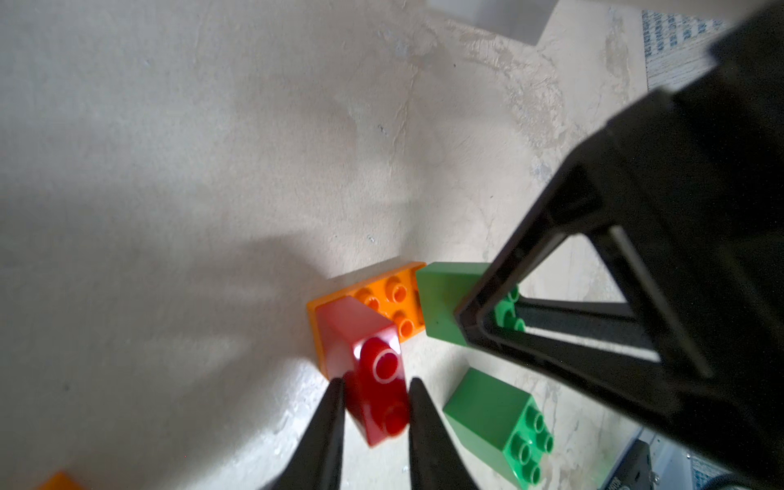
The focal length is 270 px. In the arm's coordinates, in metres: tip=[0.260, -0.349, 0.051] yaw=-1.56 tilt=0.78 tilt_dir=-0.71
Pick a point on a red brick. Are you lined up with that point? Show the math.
Red brick: at (361, 339)
Going straight down, the gripper lands at: (379, 392)
Error right in the picture ≈ -0.013 m
Error up in the picture ≈ 0.021 m
Picture right, in the arm's axes = (cos(yaw), sin(yaw)) = (cos(-1.56), sin(-1.56)) = (0.011, -1.000)
Picture up, in the arm's axes = (-sin(yaw), cos(yaw)) = (1.000, 0.011)
Move = error right × picture right + error up × picture up = -0.013 × (0.011, -1.000) + 0.021 × (1.000, 0.011) = (0.021, 0.013) m
New position = tip + move = (0.260, -0.349) + (0.021, 0.013) = (0.281, -0.336) m
Distance to move = √(0.021² + 0.013²) = 0.025 m
Lined up (within 0.02 m)? 0.025 ≥ 0.02, so no
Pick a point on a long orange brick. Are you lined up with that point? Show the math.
Long orange brick: at (393, 292)
Going straight down, the gripper lands at: (379, 392)
Error right in the picture ≈ 0.021 m
Error up in the picture ≈ 0.030 m
Picture right, in the arm's axes = (cos(yaw), sin(yaw)) = (cos(-1.56), sin(-1.56)) = (0.011, -1.000)
Picture up, in the arm's axes = (-sin(yaw), cos(yaw)) = (1.000, 0.011)
Move = error right × picture right + error up × picture up = 0.021 × (0.011, -1.000) + 0.030 × (1.000, 0.011) = (0.030, -0.021) m
New position = tip + move = (0.260, -0.349) + (0.030, -0.021) = (0.290, -0.370) m
Distance to move = √(0.030² + (-0.021)²) = 0.037 m
Lined up (within 0.02 m)? 0.037 ≥ 0.02, so no
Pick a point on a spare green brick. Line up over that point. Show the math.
Spare green brick: at (492, 416)
Going straight down, the gripper lands at: (379, 392)
Error right in the picture ≈ 0.072 m
Error up in the picture ≈ -0.029 m
Picture right, in the arm's axes = (cos(yaw), sin(yaw)) = (cos(-1.56), sin(-1.56)) = (0.011, -1.000)
Picture up, in the arm's axes = (-sin(yaw), cos(yaw)) = (1.000, 0.011)
Move = error right × picture right + error up × picture up = 0.072 × (0.011, -1.000) + (-0.029) × (1.000, 0.011) = (-0.028, -0.072) m
New position = tip + move = (0.260, -0.349) + (-0.028, -0.072) = (0.232, -0.421) m
Distance to move = √((-0.028)² + (-0.072)²) = 0.077 m
Lined up before moving (within 0.02 m)? 0.077 ≥ 0.02, so no
